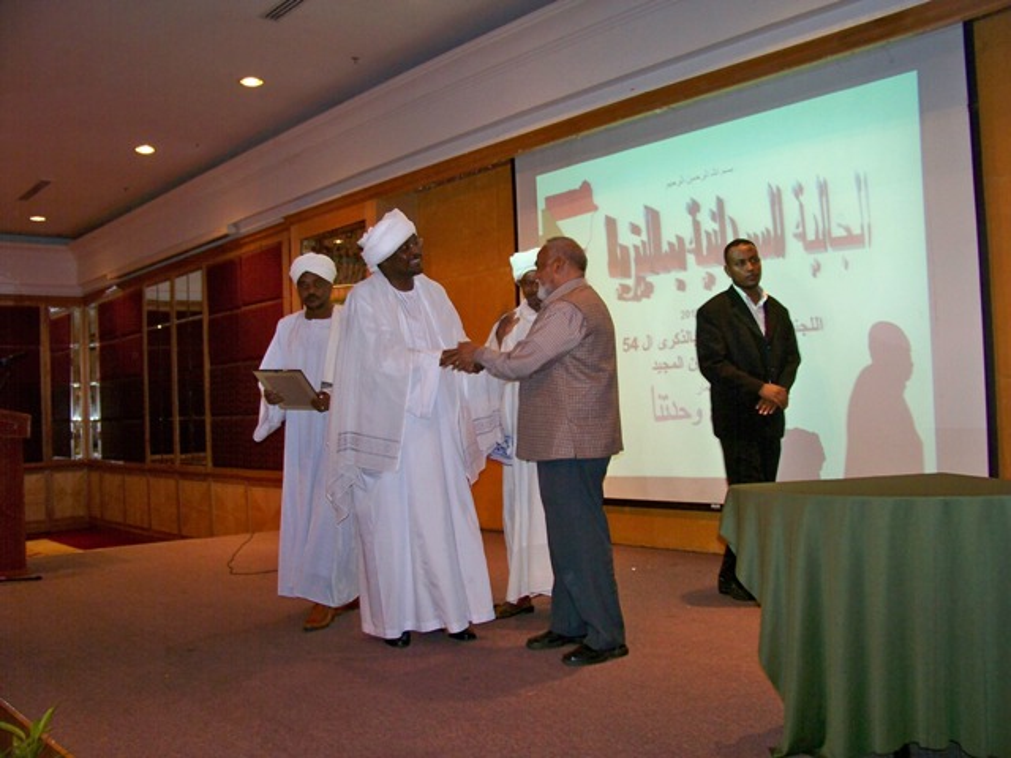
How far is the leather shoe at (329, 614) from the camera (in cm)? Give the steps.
Opposite edges: (305, 618), (357, 608)
Actual size across the view ≈ 25.9 cm
Apparent size = √((357 - 305)² + (618 - 608)²) = 53 px
Focal length ≈ 960 px
Depth = focal length × actual size / apparent size = 960 × 25.9 / 53 = 469.1 cm
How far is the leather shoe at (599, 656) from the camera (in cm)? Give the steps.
Opposite edges: (563, 655), (627, 655)
Actual size across the view ≈ 25.8 cm
Apparent size = 627 - 563 = 64 px
Depth = focal length × actual size / apparent size = 960 × 25.8 / 64 = 387.0 cm
